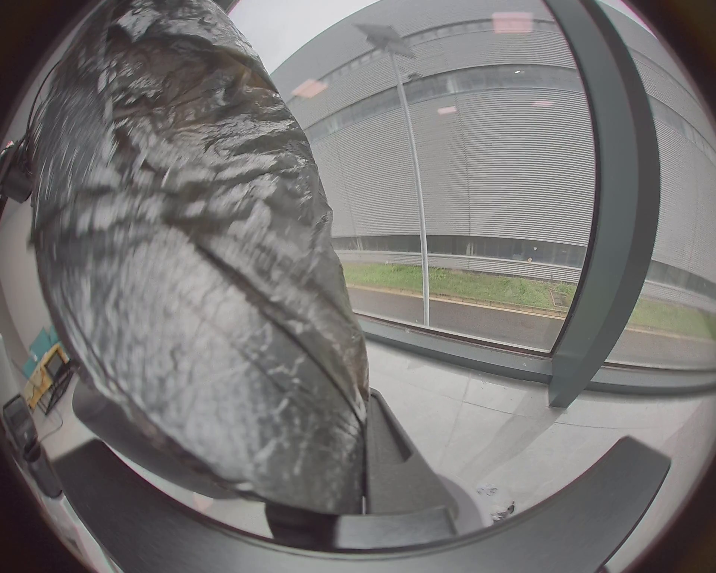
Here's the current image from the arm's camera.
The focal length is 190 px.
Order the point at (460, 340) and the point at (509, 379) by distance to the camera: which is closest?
The point at (509, 379).
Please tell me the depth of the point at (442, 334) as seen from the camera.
It's 66.2 cm away.
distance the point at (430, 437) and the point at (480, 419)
About 15.0 cm, straight-line.
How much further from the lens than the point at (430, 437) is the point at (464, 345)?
Approximately 18.2 cm.
